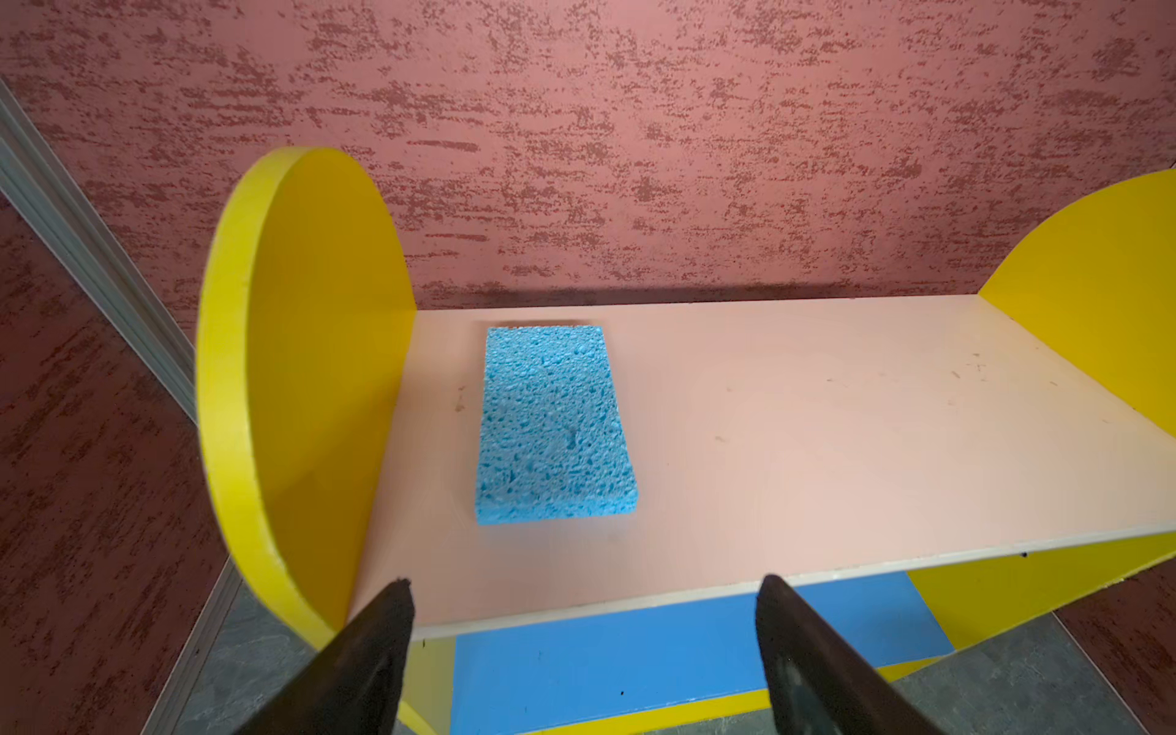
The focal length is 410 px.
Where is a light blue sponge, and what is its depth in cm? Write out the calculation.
Position in the image: (553, 455)
Opposite edges: (480, 427), (619, 416)
Span in the image = sqrt((619 - 480)**2 + (427 - 416)**2) = 139 px
Real span ~ 7.4 cm
Depth = focal length * real span / span in the image = 410 * 7.4 / 139 = 21.8 cm
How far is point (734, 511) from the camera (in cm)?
21.1
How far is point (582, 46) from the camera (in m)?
0.348
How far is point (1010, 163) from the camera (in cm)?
45.8
